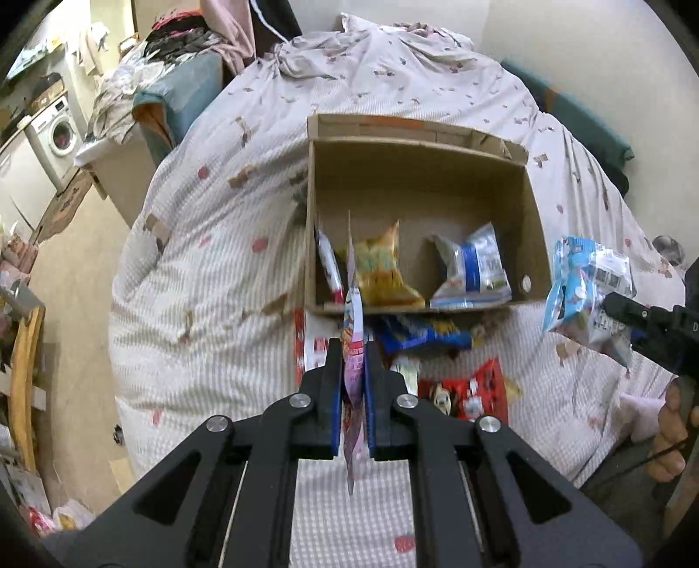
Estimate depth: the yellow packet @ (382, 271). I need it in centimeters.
It's roughly 28.6 cm from the lens.
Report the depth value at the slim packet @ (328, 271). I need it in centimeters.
Estimated at 29.8 cm.
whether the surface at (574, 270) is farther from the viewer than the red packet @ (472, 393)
no
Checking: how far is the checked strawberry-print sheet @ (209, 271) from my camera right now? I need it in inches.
About 12.6 in.
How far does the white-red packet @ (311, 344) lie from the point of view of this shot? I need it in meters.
It's about 0.259 m away.
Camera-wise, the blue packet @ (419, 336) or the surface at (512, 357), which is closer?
The blue packet @ (419, 336) sits closer.
